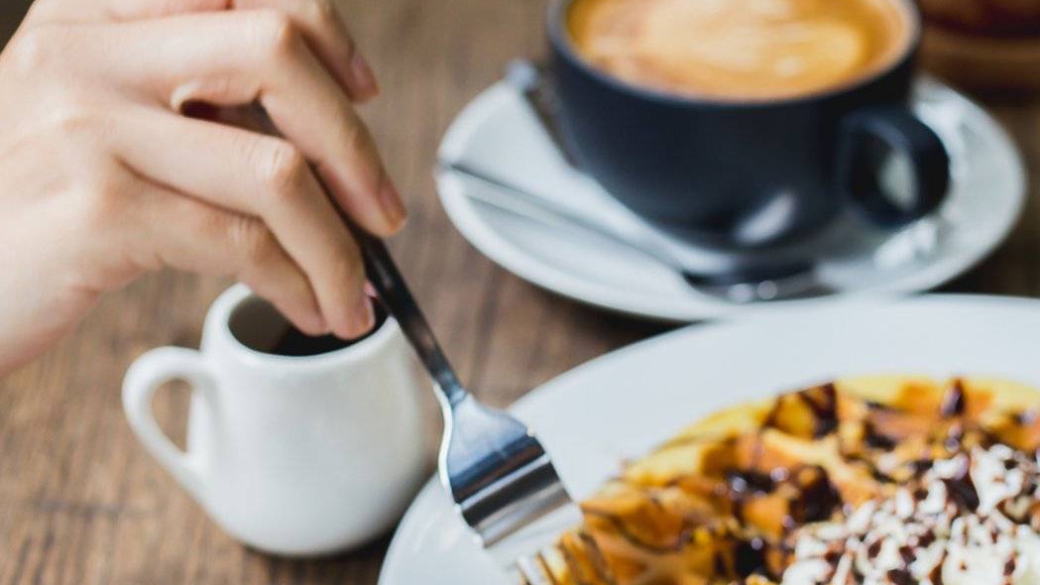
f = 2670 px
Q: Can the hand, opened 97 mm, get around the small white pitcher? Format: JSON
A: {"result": true}
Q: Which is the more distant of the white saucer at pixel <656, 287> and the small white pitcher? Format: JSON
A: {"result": "white saucer"}
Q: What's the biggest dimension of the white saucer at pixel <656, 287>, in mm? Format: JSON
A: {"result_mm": 159}
